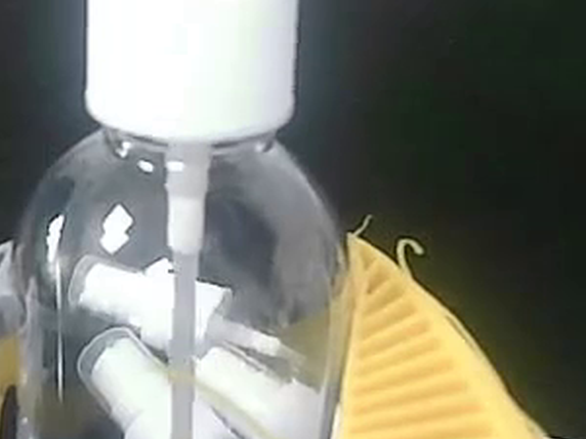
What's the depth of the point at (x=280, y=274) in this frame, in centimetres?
10.6 cm
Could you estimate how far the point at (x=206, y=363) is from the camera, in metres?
0.102 m
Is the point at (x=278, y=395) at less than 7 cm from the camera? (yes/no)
no
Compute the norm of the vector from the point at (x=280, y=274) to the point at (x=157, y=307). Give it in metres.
0.015 m
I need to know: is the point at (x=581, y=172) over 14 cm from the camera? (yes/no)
yes
